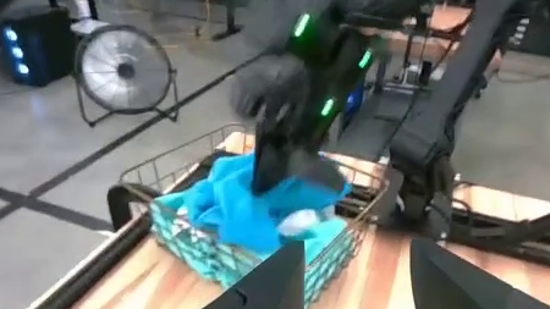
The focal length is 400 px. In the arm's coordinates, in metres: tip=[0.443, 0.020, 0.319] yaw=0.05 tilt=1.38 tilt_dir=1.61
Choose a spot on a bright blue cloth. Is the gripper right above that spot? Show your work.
Bright blue cloth: at (234, 204)
Where the gripper would land: below the image
Gap right in the image ≈ -0.106 m
Gap up in the image ≈ 0.307 m
Image right, in the arm's axes = (cos(yaw), sin(yaw)) = (cos(0.05), sin(0.05)) = (0.999, 0.050)
Image up, in the arm's axes = (-sin(yaw), cos(yaw)) = (-0.050, 0.999)
Move = gap right × image right + gap up × image up = -0.106 × (0.999, 0.050) + 0.307 × (-0.050, 0.999) = (-0.121, 0.301) m
Goal = tip + move = (0.443, 0.020) + (-0.121, 0.301) = (0.322, 0.321) m
Distance to move = √((-0.121)² + 0.301²) = 0.324 m
Lined up (within 0.02 m)? 0.324 ≥ 0.02, so no
